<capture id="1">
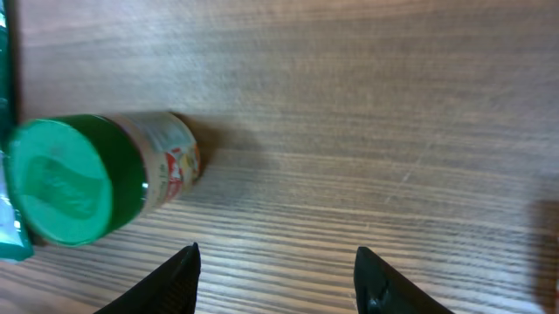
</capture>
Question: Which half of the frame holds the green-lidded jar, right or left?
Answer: left

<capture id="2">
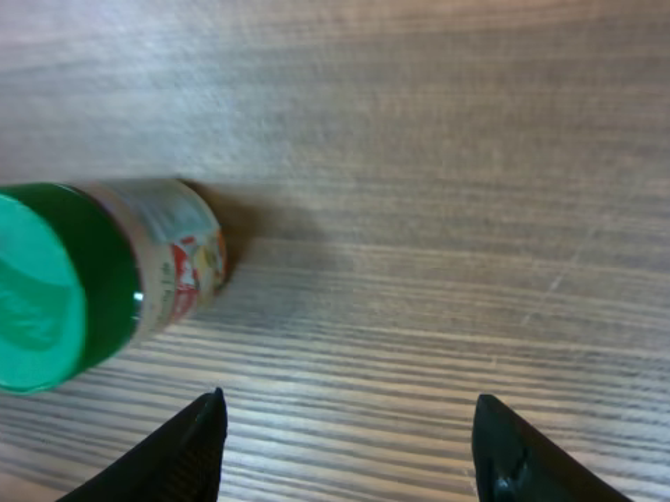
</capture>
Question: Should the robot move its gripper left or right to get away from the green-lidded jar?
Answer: right

